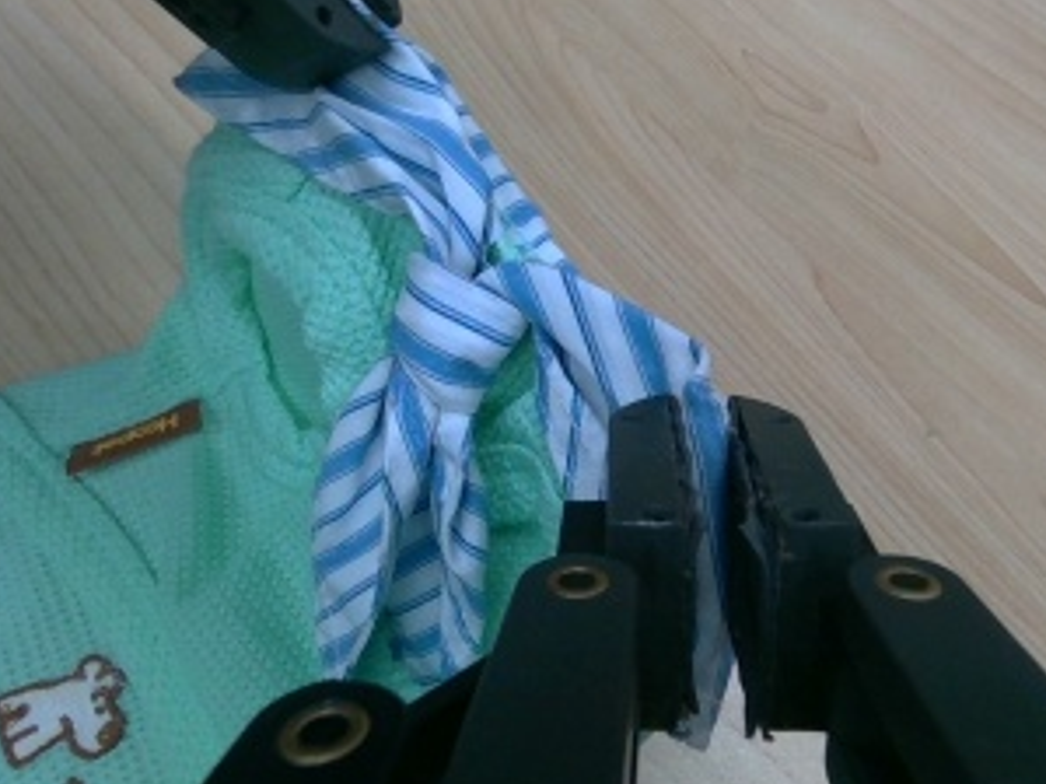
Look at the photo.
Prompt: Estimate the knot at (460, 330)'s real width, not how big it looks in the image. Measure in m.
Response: 0.015 m

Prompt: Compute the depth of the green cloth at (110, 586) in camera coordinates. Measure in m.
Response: 0.173 m

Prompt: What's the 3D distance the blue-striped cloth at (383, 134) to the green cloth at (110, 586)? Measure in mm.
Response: 127 mm

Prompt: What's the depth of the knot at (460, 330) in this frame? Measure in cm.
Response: 9.7 cm

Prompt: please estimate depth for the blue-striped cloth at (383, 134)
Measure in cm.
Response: 12.4 cm

